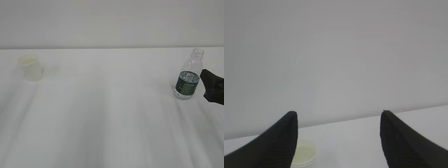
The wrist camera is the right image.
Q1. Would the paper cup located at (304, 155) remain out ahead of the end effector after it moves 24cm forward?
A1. no

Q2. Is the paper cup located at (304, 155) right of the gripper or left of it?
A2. left

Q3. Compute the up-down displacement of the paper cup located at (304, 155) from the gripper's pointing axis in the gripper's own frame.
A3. 21.8cm down

